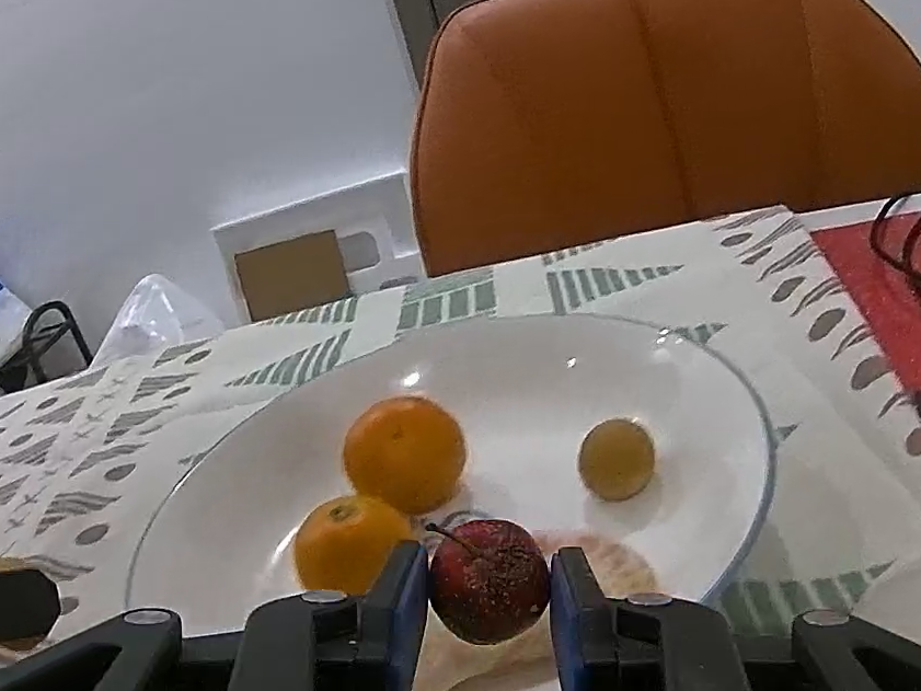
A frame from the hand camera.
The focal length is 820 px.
Q: The white plate located at <701, 399> doesn't move. Which way, right or left, does the small dark red fruit located at <486, 577> need to travel in the image to reach it?
A: right
Q: Is the small yellow-green fruit located at <616, 457> narrow enough relative to a 60mm gripper opening? Reply YES or NO.
A: YES
Q: Quick one: is the small yellow-green fruit located at <616, 457> closer to the lens than the small dark red fruit located at <486, 577>, or farther?
A: farther
